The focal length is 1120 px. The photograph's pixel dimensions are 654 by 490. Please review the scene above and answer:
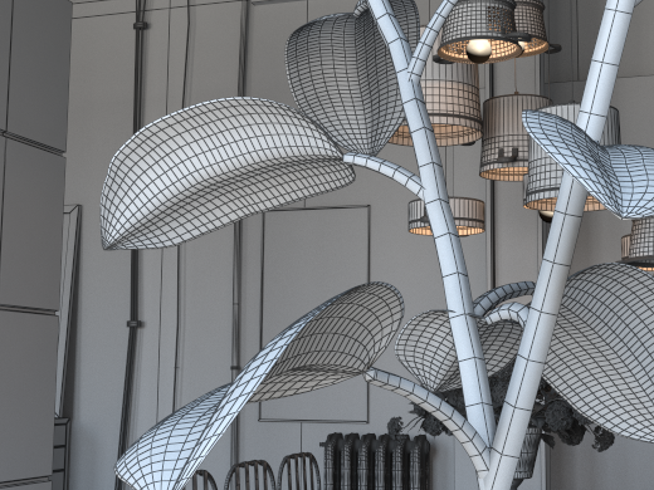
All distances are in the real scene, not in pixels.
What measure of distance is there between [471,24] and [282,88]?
3558mm

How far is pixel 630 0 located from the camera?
0.35m

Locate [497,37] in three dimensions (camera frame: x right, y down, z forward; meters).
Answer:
(0.57, -0.70, 3.71)

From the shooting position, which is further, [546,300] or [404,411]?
[404,411]

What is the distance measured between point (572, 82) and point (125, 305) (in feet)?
10.6

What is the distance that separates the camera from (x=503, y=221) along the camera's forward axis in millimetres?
5963

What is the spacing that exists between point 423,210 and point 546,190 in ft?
4.01

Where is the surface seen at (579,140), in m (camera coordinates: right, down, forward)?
(0.07, -0.03, 0.30)

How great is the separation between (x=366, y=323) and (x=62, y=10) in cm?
579

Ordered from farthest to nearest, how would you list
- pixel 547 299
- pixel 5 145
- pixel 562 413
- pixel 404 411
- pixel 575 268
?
pixel 404 411 > pixel 575 268 > pixel 5 145 > pixel 562 413 > pixel 547 299

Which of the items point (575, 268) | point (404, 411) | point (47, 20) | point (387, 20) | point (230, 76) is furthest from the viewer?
point (230, 76)

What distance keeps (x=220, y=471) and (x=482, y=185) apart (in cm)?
243

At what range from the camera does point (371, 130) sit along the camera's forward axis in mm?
656

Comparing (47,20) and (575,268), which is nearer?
(47,20)

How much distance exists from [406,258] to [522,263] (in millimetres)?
1032

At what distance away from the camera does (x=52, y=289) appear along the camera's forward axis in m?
5.65

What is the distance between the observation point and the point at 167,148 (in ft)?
1.60

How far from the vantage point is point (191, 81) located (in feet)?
24.4

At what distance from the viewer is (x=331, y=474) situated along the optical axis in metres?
6.43

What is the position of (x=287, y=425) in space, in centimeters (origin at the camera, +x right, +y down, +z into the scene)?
(-24, 111, 691)

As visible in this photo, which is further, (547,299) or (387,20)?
(387,20)

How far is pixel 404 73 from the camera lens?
46 cm

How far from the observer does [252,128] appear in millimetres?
473
